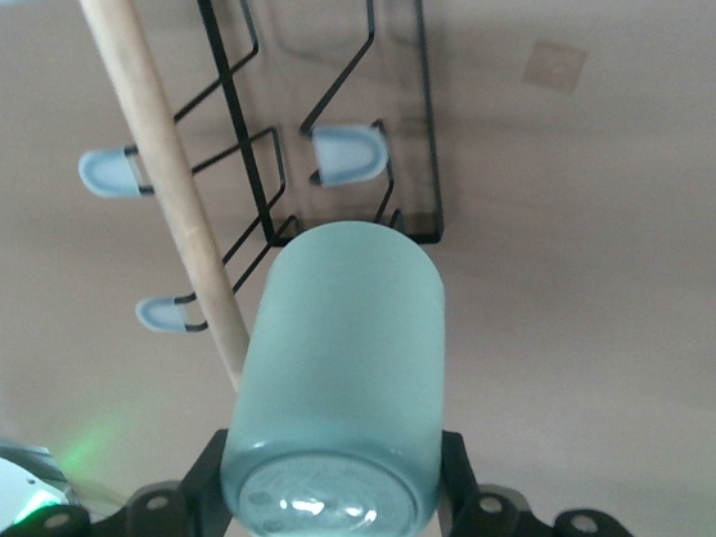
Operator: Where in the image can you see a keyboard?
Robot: I can't spot any keyboard.
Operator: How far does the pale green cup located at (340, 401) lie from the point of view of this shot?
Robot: approximately 12.7 cm
